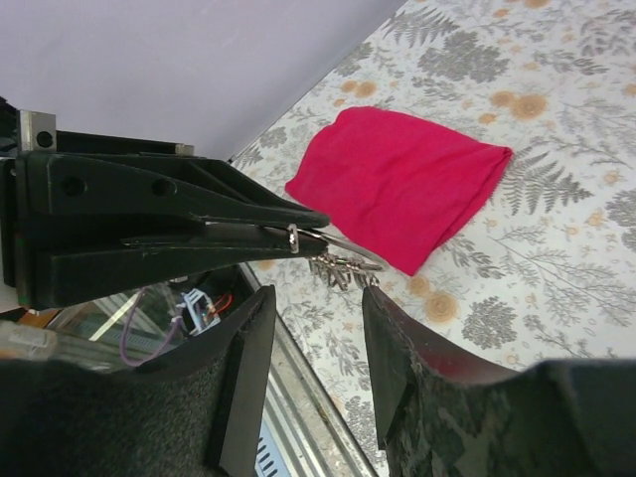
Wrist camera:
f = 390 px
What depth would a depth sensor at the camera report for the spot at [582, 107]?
It's 0.507 m away.
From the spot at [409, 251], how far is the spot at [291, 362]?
I get 0.222 m.
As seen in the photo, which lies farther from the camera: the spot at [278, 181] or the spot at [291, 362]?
The spot at [278, 181], it's more distant.
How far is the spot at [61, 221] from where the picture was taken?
Roughly 0.147 m from the viewpoint.
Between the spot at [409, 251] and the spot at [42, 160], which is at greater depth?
The spot at [409, 251] lies farther out.
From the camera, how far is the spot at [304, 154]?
It's 0.659 m away.
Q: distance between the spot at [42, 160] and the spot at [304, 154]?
I'd say 0.544 m.
